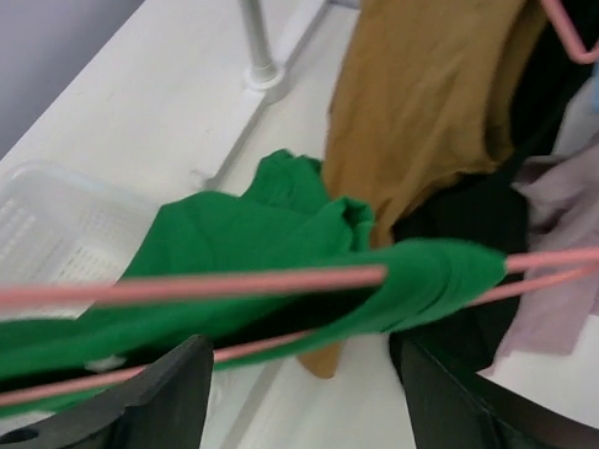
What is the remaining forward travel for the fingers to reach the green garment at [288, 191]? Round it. 0.34m
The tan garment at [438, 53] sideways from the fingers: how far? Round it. right by 0.10m
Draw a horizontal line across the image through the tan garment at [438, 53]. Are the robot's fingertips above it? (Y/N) N
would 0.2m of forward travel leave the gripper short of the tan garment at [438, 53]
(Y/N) Y
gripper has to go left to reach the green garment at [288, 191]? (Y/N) Y
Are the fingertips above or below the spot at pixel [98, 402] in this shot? above
